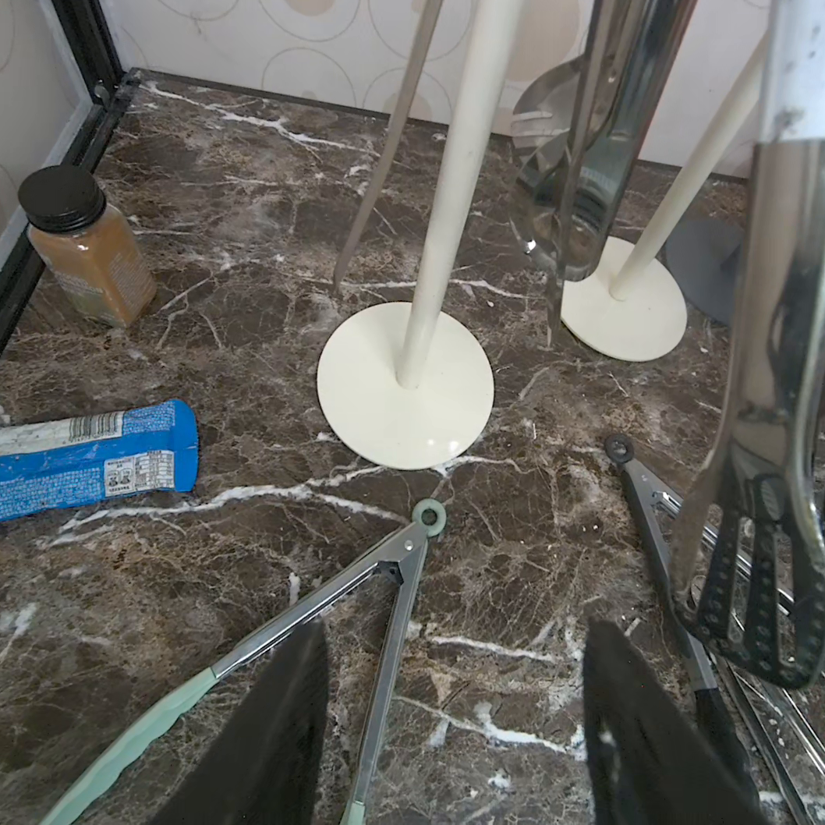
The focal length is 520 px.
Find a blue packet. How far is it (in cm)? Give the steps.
Position in the image: (72, 462)
Edges: (64, 420), (79, 505)
Size in the image = sqrt((79 - 64)^2 + (505 - 420)^2) = 86 px
Actual size ≈ 5.4 cm
Distance = focal length * actual size / size in the image = 520 * 5.4 / 86 = 32.7 cm
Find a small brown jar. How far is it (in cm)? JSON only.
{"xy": [82, 238], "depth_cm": 32.5}
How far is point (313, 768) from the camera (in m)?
0.09
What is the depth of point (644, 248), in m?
0.45
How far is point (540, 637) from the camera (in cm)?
34.2
